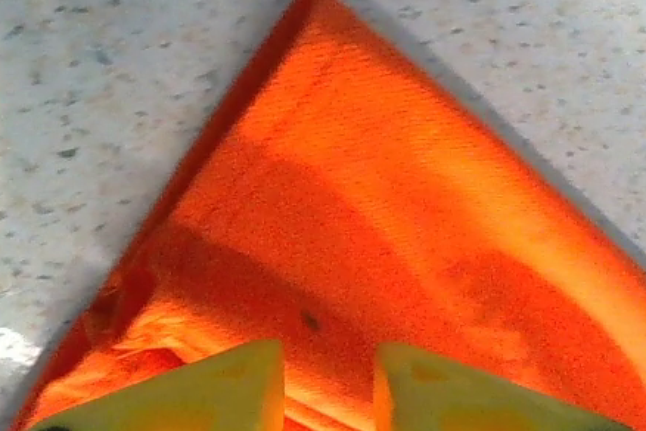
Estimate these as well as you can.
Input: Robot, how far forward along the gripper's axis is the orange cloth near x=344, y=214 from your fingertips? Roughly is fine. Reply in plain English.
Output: The approach-axis offset between the TCP and the orange cloth near x=344, y=214 is 0.08m.
